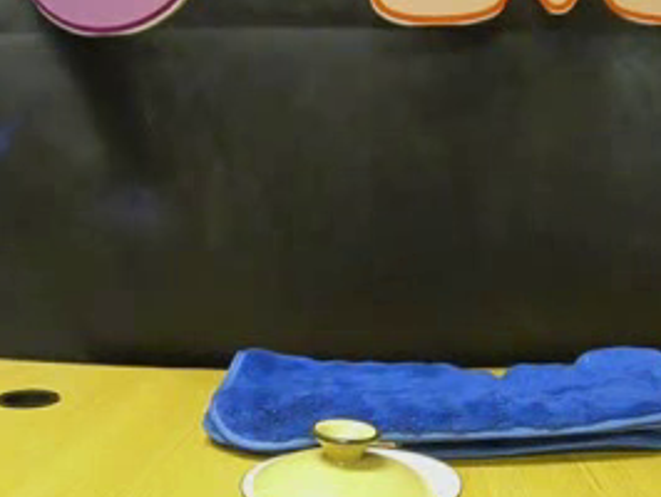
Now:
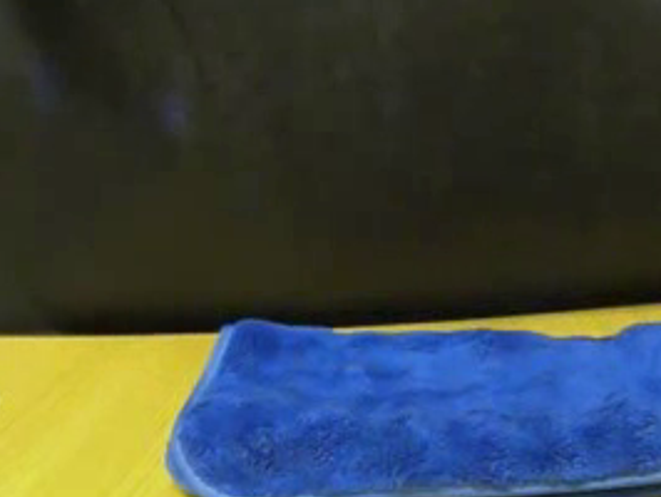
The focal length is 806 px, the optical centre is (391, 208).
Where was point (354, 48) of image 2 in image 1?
[339, 168]
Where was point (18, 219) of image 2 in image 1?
[77, 271]
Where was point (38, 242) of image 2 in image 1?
[90, 289]
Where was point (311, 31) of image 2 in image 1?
[311, 154]
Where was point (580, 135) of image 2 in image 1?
[491, 237]
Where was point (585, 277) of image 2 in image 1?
[490, 338]
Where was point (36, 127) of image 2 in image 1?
[101, 204]
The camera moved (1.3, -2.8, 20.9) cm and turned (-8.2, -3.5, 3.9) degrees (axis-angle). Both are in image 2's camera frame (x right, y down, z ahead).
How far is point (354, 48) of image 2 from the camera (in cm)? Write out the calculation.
Same point in image 1: (339, 168)
Lens distortion: too large to triangulate
Depth by eye ≈ 46.4 cm
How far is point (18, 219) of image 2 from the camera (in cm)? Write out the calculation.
Same point in image 1: (77, 271)
Lens distortion: too large to triangulate
Depth by eye ≈ 51.8 cm
